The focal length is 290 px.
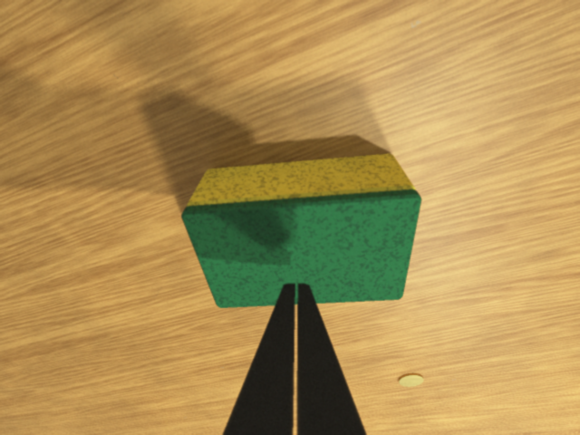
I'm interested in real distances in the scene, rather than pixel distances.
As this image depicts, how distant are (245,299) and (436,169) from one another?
11.6cm

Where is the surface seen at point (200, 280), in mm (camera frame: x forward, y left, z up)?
(197, 61, -43)

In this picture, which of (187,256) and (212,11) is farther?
(187,256)

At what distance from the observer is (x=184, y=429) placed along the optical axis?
0.358 meters

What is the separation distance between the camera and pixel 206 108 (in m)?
0.129

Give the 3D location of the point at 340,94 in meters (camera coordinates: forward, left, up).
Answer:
(0.125, -0.022, 0.053)

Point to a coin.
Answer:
(410, 380)

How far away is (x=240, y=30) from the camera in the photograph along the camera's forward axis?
11.2 cm

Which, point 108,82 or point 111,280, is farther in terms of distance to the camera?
point 111,280

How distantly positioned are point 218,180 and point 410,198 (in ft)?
0.271

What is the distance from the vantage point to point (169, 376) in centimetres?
27.8

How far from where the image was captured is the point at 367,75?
0.120m

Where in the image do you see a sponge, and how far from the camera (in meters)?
[304,229], 0.117 meters

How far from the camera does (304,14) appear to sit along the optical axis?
0.108 meters

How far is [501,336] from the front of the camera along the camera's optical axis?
227 mm

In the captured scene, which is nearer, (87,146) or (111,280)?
(87,146)

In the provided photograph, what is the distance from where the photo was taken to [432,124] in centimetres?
13.1

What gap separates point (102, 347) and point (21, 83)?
0.217m

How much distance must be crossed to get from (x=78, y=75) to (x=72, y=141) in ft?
0.110
